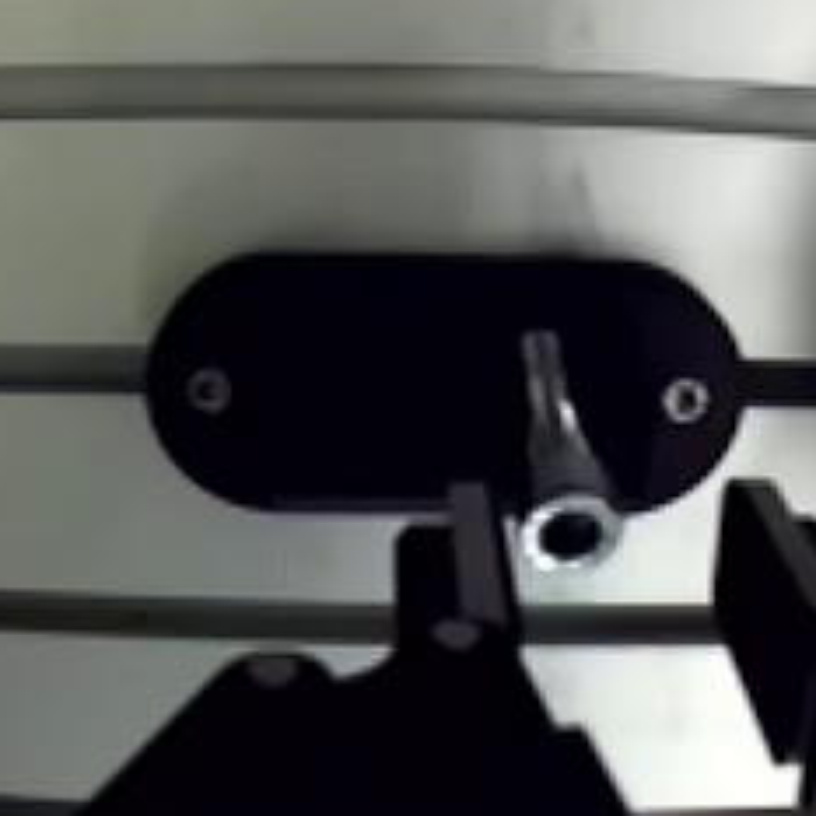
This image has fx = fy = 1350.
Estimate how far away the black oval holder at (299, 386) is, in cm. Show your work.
Physical size ≈ 10.3 cm
Edge pixels: (145, 383), (740, 383)
Apparent size = 740 − 145 = 595 px
Distance from the camera = focal length × physical size ÷ apparent size = 1350 × 10.3 ÷ 595 = 23.4 cm
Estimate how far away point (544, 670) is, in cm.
26.0
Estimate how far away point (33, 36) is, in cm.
21.9
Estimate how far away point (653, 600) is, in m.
0.25
